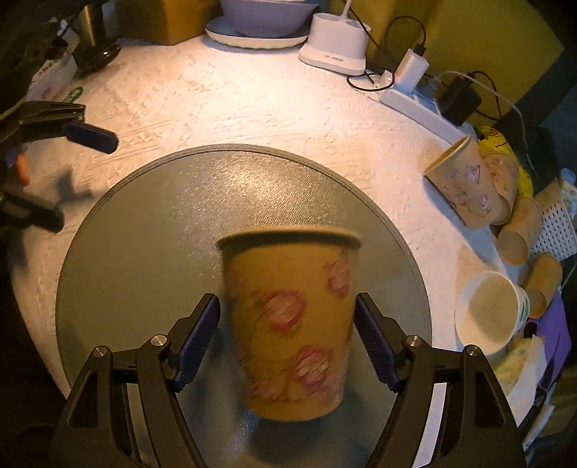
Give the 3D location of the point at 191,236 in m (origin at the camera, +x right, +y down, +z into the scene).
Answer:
(-0.067, 0.002, 0.146)

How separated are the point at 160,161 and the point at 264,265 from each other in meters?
0.149

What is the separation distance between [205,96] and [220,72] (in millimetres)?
56

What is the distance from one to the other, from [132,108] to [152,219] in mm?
159

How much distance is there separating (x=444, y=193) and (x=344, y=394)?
20.7 centimetres

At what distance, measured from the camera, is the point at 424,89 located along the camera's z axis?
0.235 meters

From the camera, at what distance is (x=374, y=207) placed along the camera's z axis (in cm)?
17.9

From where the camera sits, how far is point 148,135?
0.172 m

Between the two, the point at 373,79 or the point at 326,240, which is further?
the point at 373,79

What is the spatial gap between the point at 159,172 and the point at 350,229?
162 millimetres

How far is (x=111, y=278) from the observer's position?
0.406 ft

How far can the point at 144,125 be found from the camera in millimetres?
175

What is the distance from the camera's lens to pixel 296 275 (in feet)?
0.260

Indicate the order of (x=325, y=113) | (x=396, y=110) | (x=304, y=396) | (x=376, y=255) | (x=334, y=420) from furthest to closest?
1. (x=396, y=110)
2. (x=325, y=113)
3. (x=376, y=255)
4. (x=334, y=420)
5. (x=304, y=396)

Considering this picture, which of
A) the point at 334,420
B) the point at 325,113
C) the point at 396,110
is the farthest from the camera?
the point at 396,110

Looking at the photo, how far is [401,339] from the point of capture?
72mm

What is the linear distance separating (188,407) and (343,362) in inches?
4.22

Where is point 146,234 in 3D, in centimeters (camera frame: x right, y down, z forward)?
(-10.4, 0.0, 14.0)

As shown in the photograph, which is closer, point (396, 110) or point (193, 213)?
point (193, 213)

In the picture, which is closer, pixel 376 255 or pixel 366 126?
pixel 376 255

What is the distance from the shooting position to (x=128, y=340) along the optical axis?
0.111 meters

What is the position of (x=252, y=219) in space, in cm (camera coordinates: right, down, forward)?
(-2.6, -1.0, 15.7)

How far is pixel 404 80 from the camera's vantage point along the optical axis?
22.0 centimetres
